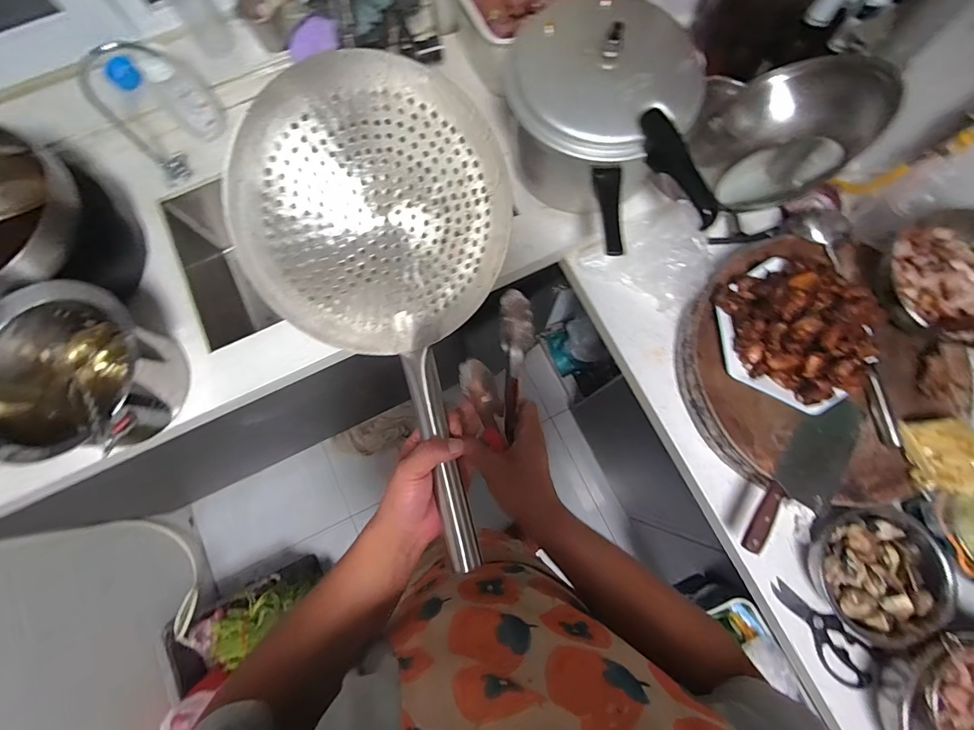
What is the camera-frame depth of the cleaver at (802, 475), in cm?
68.2
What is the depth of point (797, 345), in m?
0.630
